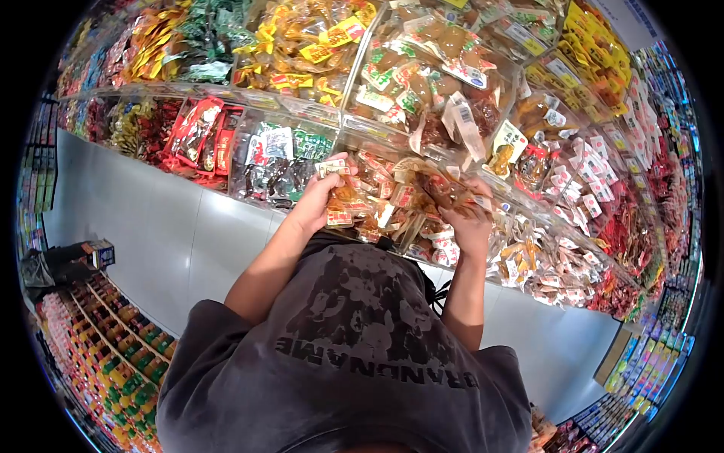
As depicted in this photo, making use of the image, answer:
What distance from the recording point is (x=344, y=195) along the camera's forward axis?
41.5 cm

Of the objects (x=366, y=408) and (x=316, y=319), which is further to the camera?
(x=316, y=319)

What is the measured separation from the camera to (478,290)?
370 mm

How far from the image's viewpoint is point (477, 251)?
0.358 meters

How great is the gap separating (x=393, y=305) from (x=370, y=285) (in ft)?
0.189

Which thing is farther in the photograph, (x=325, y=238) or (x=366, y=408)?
(x=325, y=238)

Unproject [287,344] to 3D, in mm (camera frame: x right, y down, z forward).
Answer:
(-78, 116, 198)

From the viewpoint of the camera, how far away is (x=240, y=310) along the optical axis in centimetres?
32.0

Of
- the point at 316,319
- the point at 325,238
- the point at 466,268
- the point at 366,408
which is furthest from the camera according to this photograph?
the point at 325,238

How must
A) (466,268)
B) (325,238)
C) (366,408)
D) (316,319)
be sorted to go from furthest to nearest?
1. (325,238)
2. (466,268)
3. (316,319)
4. (366,408)

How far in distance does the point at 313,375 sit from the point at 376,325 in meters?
0.111

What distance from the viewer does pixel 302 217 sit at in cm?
39.3

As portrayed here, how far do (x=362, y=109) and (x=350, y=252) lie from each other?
0.874 feet

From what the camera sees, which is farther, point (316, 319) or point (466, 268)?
point (466, 268)

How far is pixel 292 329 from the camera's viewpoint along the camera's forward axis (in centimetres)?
22.4

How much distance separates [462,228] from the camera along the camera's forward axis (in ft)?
1.114

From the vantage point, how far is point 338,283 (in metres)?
0.331

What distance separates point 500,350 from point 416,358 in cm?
21.0

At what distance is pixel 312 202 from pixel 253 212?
2157 millimetres

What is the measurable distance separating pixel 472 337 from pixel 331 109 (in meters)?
0.499

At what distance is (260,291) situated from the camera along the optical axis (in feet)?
1.088

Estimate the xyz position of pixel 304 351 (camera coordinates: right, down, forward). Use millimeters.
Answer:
(-61, 121, 195)

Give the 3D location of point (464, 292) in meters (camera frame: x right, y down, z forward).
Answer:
(0.174, 0.115, 0.372)
